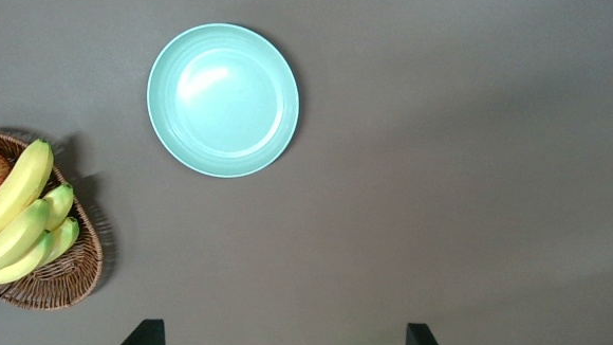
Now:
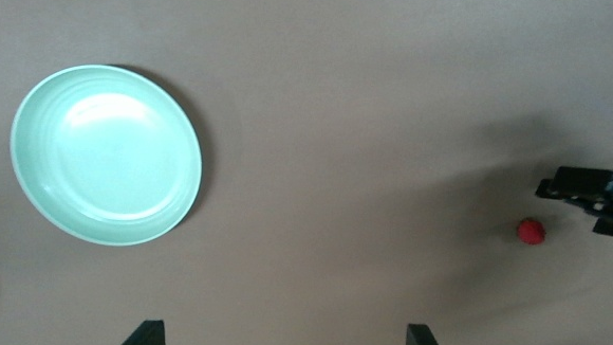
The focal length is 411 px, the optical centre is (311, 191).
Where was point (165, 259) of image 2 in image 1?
[268, 189]
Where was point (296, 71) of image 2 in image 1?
[369, 12]
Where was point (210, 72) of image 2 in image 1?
[298, 21]
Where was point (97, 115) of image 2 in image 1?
[209, 68]
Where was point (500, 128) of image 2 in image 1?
[549, 43]
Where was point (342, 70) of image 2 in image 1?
[408, 7]
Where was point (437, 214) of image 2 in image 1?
[498, 127]
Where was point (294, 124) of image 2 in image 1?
[370, 59]
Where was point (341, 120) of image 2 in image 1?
[410, 51]
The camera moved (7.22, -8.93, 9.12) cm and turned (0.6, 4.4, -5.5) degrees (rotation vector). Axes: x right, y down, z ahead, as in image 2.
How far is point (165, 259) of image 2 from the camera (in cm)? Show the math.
In image 1: (268, 189)
Lens distortion: small
Without the rotation = (268, 189) rotated by (-0.6, -4.4, 5.5) degrees = (236, 188)
Shift in x = 236 - 165 = 71 px
Pixels from centre = 236 - 311 = -75 px
Depth = (focal length × move right - pixels from centre × move ahead) / shift = (411 × 7.22 - (-75) × 9.12) / 71 = (2967.42 - (-684)) / 71 = 3651.42 / 71 = 51.4 cm
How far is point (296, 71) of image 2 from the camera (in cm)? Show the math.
In image 1: (369, 12)
Lens distortion: small
Without the rotation = (369, 12) rotated by (-0.6, -4.4, 5.5) degrees = (353, 24)
Shift in x = 353 - 296 = 57 px
Pixels from centre = 353 - 311 = 42 px
Depth = (focal length × move right - pixels from centre × move ahead) / shift = (411 × 7.22 - 42 × 9.12) / 57 = (2967.42 - 383.04) / 57 = 2584.38 / 57 = 45.3 cm
